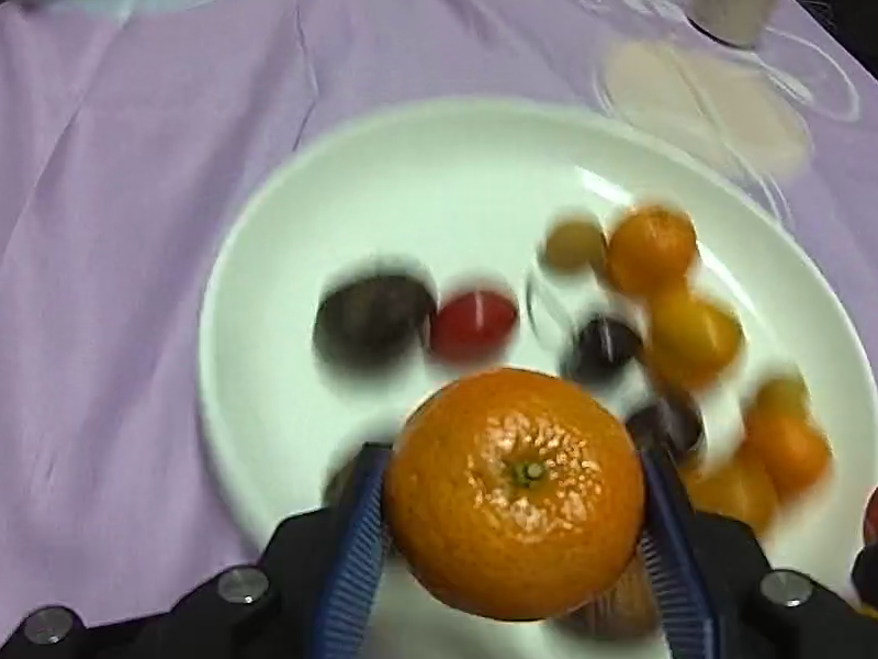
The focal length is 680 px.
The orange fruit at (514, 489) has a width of 4.1 cm.
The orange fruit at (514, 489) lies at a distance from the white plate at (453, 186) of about 21.4 cm.
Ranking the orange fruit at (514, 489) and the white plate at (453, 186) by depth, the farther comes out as the white plate.
